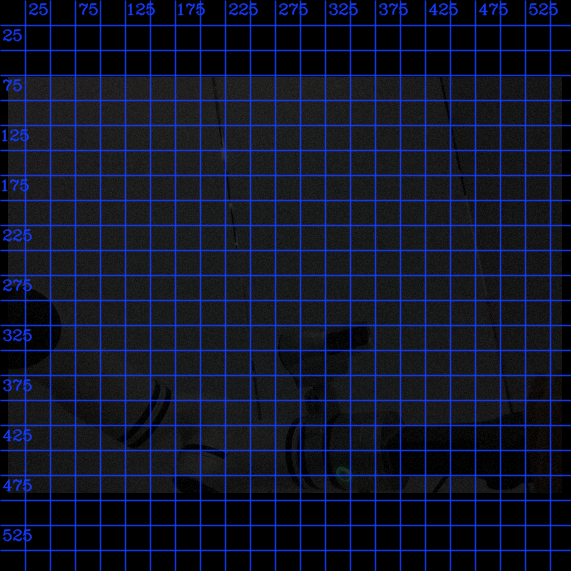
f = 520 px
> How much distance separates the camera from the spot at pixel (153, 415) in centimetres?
~48.7 centimetres
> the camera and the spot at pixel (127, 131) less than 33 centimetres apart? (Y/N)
N
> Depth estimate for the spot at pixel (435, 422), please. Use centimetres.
~81.3 centimetres
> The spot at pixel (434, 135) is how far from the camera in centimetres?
~91.6 centimetres
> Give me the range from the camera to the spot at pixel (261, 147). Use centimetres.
~85.4 centimetres
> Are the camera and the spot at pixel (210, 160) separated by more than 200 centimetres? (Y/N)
N
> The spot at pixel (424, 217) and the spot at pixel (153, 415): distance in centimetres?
~57.6 centimetres
